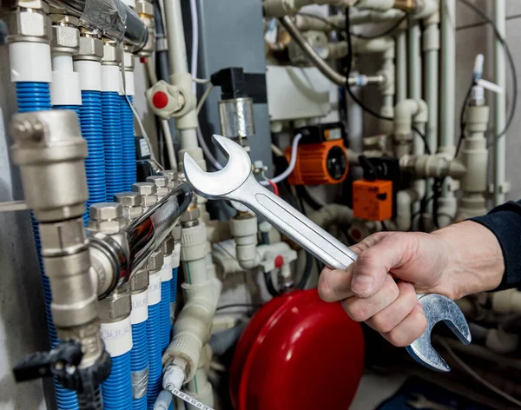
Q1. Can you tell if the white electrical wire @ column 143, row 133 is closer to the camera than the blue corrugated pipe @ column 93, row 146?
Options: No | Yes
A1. No

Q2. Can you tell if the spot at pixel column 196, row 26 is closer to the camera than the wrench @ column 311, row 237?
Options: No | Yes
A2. No

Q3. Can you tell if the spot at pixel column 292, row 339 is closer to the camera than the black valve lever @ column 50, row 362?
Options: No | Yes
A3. No

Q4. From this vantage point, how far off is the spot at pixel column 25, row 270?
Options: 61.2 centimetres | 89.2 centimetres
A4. 61.2 centimetres

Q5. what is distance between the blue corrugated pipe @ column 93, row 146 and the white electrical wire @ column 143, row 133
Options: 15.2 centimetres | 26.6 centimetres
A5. 15.2 centimetres

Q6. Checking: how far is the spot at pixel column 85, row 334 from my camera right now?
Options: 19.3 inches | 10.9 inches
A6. 19.3 inches

